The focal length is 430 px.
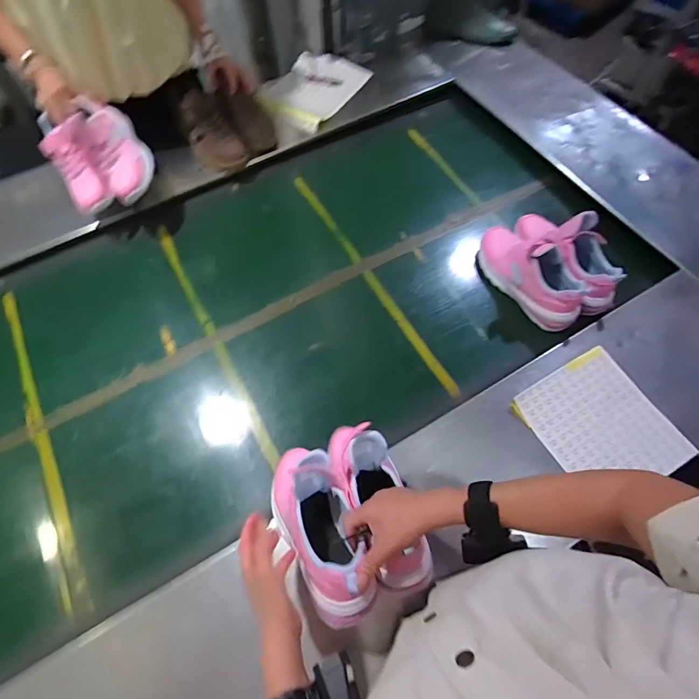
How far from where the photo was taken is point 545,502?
40.9cm

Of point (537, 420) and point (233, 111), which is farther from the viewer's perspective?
point (233, 111)

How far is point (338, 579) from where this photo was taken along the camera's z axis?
49.5 centimetres

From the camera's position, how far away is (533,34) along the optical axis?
7.244ft

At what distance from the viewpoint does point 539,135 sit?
1.002 metres

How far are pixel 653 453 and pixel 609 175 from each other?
0.601 meters

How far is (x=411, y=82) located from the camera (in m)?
1.141

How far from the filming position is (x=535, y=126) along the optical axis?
40.30 inches

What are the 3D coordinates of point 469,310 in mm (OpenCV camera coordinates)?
(241, -78, 855)

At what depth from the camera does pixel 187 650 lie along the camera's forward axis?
2.140 ft

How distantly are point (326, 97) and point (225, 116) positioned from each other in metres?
0.263

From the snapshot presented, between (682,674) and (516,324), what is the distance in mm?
712

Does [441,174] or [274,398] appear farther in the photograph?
[441,174]

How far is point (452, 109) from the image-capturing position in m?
1.031

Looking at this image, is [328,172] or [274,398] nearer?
[274,398]

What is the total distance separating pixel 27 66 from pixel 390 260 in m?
0.819

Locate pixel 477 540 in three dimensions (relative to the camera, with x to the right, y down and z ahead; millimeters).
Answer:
(139, 207, 464)

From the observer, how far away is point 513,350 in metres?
0.833

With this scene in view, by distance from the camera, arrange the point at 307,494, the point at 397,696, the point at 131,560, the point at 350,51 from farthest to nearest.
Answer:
the point at 350,51 > the point at 131,560 > the point at 307,494 > the point at 397,696

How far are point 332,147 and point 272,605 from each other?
986 mm

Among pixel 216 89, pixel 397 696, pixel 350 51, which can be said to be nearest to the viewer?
pixel 397 696

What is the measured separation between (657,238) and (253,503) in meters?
0.942

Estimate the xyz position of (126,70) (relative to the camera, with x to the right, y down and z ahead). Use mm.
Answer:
(-462, -579, 887)
